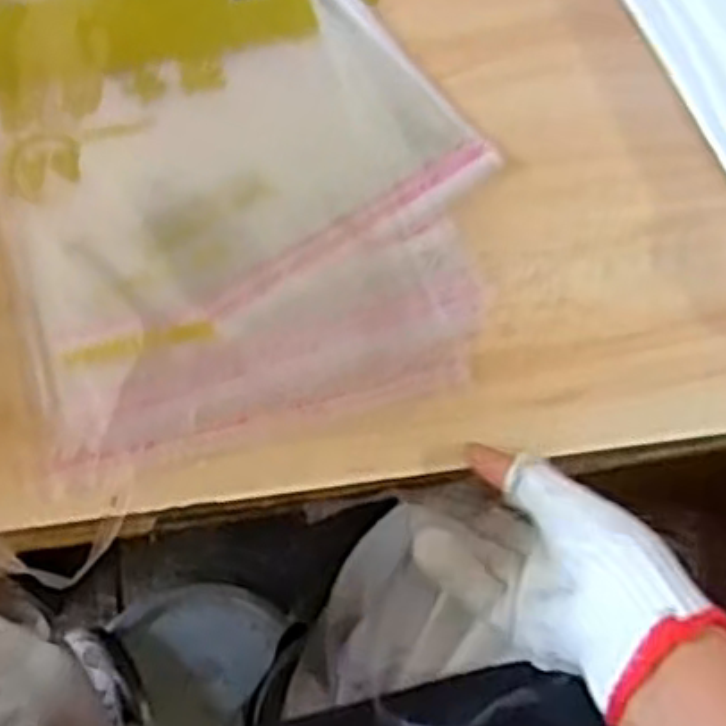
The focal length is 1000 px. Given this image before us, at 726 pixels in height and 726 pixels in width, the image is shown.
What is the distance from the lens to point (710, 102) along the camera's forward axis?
1.982ft

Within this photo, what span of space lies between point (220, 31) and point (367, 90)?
101 mm

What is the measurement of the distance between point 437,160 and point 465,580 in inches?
9.14

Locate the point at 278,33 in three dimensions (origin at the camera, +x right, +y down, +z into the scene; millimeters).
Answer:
(-52, -207, 610)

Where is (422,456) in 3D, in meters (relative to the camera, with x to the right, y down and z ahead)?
(0.029, 0.047, 0.534)

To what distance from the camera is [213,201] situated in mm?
563

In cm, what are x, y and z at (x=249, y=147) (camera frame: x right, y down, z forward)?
(-6.6, -12.7, 57.8)

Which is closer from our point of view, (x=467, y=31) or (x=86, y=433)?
(x=86, y=433)

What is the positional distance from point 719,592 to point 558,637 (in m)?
0.843

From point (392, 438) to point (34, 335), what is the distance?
0.196 meters

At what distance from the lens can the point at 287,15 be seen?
0.614 meters

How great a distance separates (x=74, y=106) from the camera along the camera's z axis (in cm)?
57.1

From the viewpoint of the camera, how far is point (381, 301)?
0.555 meters

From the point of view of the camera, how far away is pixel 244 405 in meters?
0.528

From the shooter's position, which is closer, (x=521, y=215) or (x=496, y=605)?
(x=496, y=605)

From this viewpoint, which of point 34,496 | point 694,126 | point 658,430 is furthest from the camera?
point 694,126

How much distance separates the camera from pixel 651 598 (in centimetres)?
44.9

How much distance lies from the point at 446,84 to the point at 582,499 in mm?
267

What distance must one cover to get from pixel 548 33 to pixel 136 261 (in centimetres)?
30.1

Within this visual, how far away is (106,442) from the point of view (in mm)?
510

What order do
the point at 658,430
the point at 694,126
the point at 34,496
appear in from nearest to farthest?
the point at 34,496
the point at 658,430
the point at 694,126

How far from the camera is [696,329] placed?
57.2cm

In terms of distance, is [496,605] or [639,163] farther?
[639,163]
